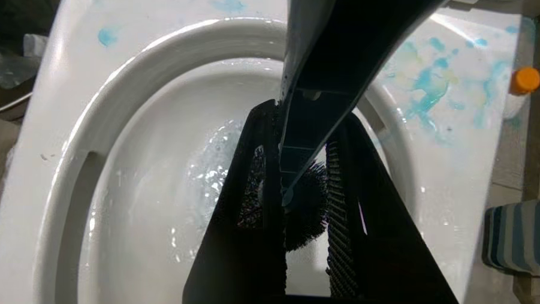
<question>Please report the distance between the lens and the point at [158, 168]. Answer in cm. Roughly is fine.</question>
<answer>41 centimetres</answer>
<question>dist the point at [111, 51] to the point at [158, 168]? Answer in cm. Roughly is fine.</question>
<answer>14 centimetres</answer>
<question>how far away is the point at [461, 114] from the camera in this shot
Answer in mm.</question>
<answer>307 millimetres</answer>
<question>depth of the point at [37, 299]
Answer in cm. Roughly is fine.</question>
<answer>30 centimetres</answer>
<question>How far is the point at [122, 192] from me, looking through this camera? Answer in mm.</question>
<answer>376 millimetres</answer>
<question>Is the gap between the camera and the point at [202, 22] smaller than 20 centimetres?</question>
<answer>No</answer>
